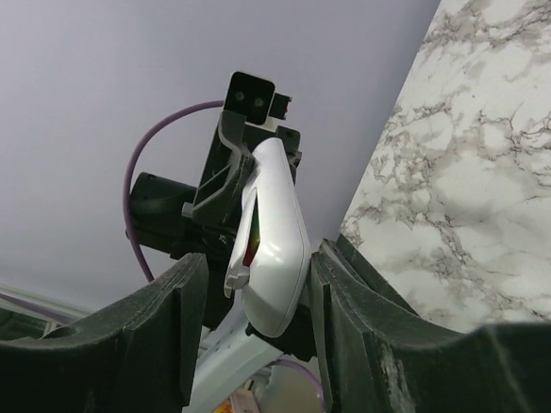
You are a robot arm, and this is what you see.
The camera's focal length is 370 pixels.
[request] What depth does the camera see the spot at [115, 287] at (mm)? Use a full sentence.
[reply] From the lens, the spot at [115, 287] is about 695mm away.
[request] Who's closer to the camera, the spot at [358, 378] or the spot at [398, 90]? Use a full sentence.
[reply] Of the spot at [358, 378] and the spot at [398, 90], the one in front from the camera's view is the spot at [358, 378].
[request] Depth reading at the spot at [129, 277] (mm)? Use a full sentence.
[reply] In camera coordinates, the spot at [129, 277] has a depth of 694mm.
